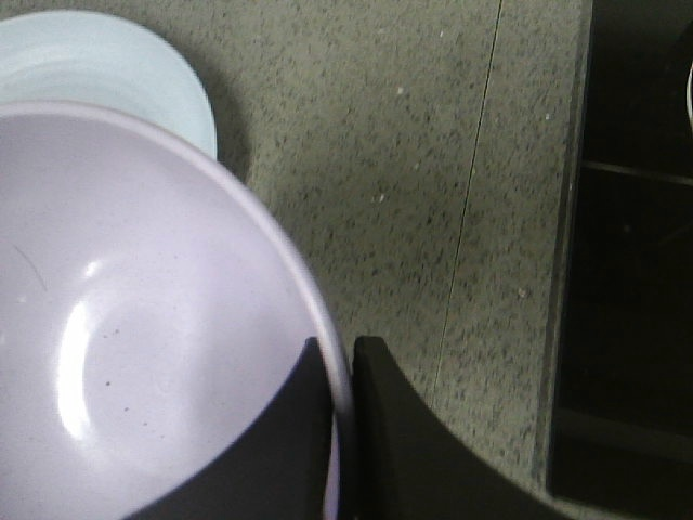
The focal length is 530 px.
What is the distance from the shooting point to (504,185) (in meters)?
0.319

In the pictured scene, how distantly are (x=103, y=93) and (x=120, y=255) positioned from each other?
0.226m

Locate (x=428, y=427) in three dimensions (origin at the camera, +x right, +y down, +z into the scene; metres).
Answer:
(0.012, 0.028, 0.080)

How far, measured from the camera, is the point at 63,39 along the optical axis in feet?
1.136

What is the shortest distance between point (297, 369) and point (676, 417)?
0.813 ft

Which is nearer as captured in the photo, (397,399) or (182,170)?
(397,399)

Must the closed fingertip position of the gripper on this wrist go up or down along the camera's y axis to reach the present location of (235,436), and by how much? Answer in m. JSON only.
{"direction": "down", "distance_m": 0.023}

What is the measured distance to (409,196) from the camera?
1.052ft

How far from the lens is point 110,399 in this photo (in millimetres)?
156

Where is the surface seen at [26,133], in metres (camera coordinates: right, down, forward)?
(-0.074, -0.025, 0.124)

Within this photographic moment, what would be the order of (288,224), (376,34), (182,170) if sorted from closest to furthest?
(182,170) < (288,224) < (376,34)

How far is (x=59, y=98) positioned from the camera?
0.339 m

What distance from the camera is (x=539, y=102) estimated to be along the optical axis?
0.340 metres

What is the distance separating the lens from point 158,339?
0.512ft

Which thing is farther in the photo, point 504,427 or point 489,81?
point 489,81

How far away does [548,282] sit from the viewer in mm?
296

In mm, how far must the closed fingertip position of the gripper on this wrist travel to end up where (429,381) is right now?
171

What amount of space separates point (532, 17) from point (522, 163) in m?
0.113

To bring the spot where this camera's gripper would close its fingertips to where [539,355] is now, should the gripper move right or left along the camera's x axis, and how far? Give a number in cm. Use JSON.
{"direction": "right", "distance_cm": 10.1}

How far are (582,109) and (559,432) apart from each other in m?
0.195

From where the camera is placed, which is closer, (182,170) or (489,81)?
(182,170)

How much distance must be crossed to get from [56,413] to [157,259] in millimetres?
53

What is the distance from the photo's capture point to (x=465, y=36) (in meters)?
0.362

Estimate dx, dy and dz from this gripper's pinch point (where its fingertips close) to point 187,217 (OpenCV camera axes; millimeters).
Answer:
(-42, -37, 21)

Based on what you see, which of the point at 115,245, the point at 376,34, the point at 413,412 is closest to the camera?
the point at 413,412

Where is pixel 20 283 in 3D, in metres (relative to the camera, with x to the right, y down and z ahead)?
(-0.091, 0.011, 0.150)

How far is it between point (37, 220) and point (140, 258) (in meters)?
0.028
